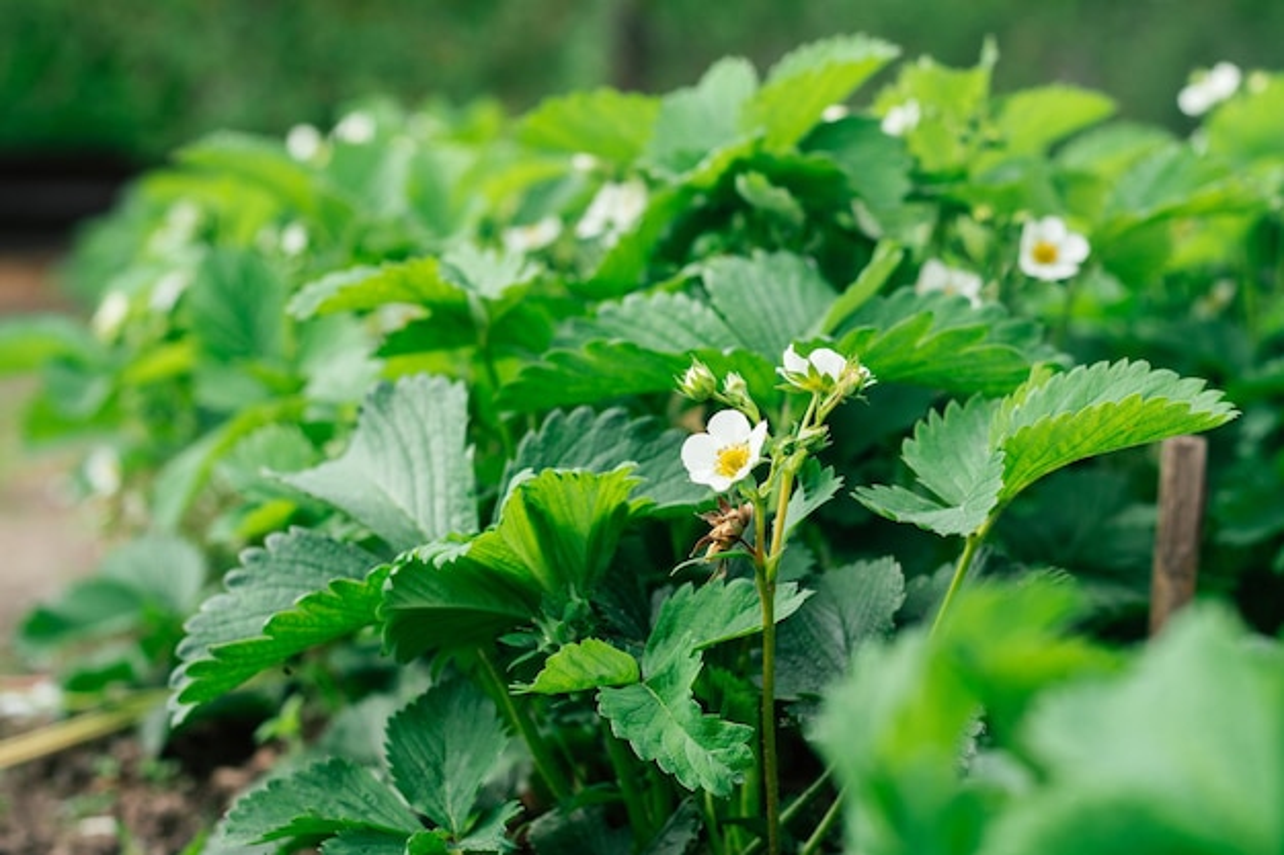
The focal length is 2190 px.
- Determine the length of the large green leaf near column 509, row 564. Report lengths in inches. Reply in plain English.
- In the real world, the longest dimension of the large green leaf near column 509, row 564 is about 4.1 inches.
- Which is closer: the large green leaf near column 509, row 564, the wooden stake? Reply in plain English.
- Looking at the large green leaf near column 509, row 564 and the wooden stake, the camera sits closer to the large green leaf.
